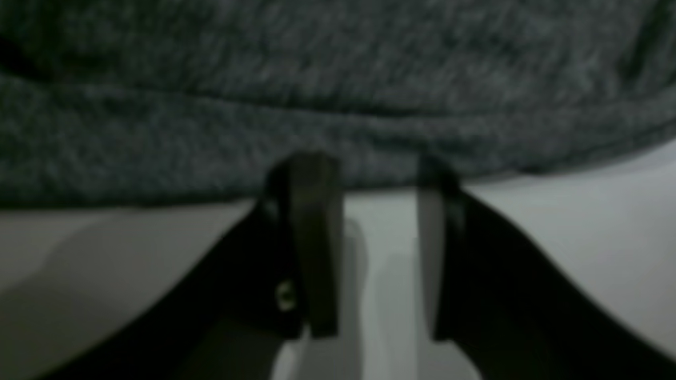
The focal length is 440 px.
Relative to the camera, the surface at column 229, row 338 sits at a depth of 7.0 centimeters.
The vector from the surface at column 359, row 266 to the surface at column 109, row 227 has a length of 8.0 centimeters.
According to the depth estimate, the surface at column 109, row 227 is 14.5 centimeters from the camera.
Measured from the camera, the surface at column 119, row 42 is 13.5 centimeters away.
